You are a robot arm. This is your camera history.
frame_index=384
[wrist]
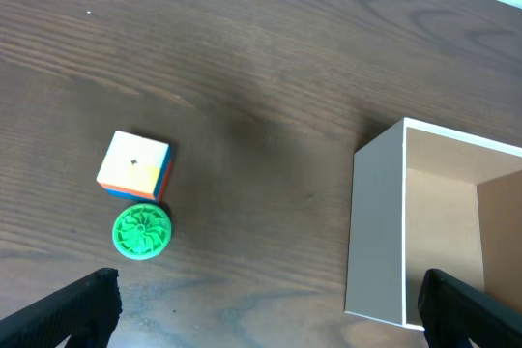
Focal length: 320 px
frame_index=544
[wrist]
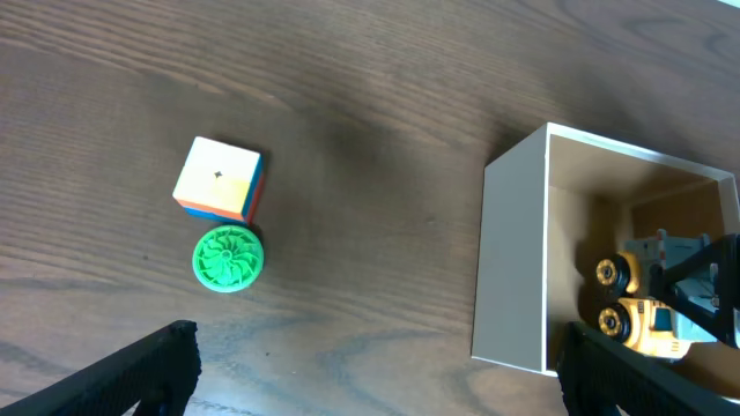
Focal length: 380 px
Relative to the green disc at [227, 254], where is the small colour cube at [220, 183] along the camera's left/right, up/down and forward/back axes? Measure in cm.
left by 0.0 / up by 5.4 / back by 1.2
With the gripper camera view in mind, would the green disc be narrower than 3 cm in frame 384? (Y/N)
N
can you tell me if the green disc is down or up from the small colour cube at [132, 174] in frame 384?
down
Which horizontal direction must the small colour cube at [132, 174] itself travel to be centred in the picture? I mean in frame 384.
right
